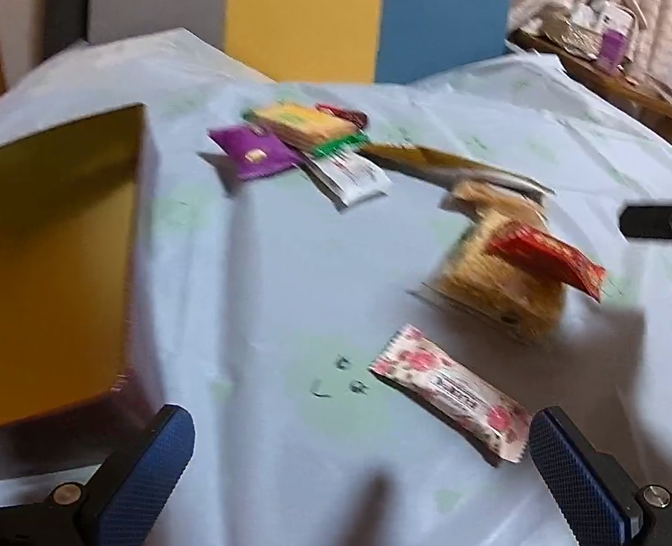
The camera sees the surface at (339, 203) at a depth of 297mm.
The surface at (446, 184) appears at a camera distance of 339mm.
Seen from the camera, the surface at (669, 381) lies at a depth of 205mm.
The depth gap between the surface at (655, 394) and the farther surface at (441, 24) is 686mm.
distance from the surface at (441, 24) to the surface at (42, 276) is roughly 1035mm
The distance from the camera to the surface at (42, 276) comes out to 227mm.
